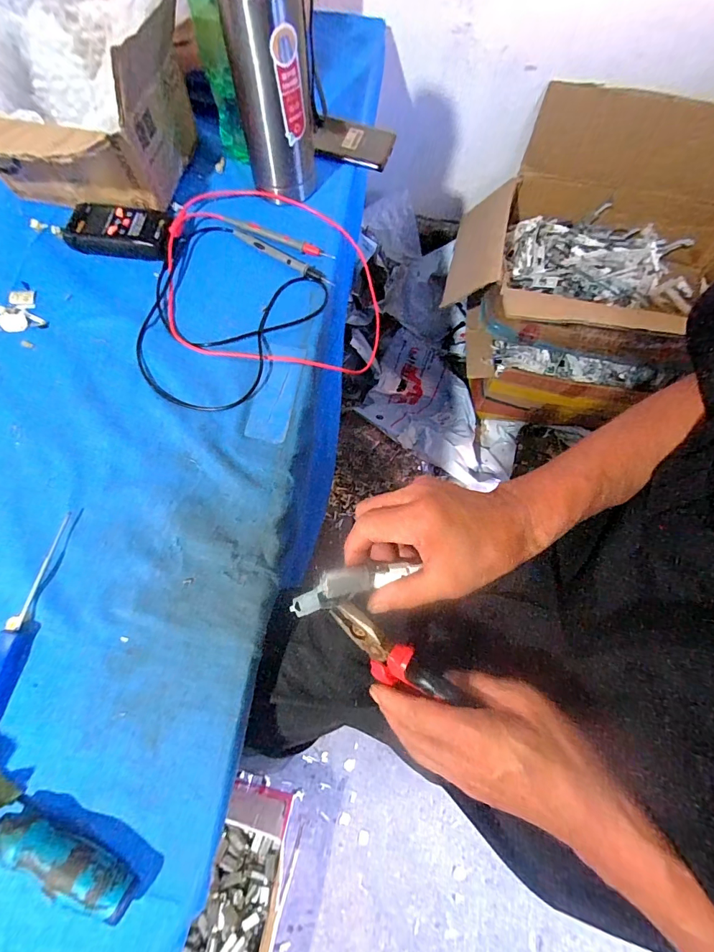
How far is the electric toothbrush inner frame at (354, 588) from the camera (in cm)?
30.7
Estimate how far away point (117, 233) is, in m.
0.463
